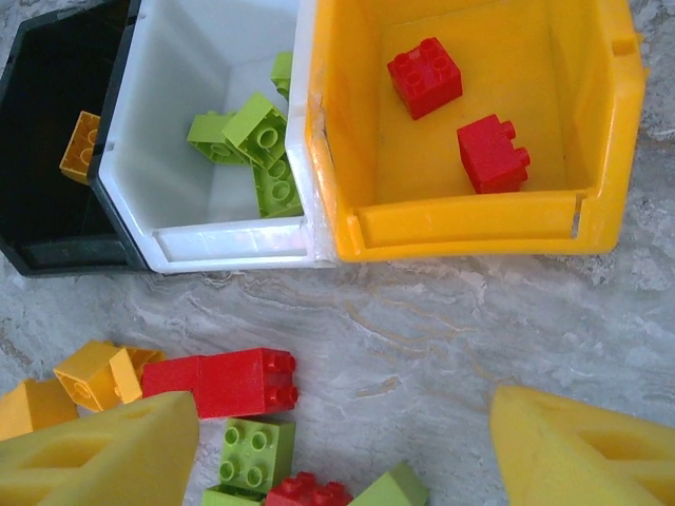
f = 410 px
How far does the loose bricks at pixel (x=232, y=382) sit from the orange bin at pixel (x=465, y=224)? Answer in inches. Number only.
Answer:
5.4
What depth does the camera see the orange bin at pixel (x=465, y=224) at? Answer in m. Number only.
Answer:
0.179
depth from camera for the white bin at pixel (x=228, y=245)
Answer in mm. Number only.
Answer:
223
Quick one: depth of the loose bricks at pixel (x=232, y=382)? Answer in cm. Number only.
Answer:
20.8
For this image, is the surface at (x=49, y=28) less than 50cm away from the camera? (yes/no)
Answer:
yes
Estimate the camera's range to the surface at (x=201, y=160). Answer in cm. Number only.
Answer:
28.1
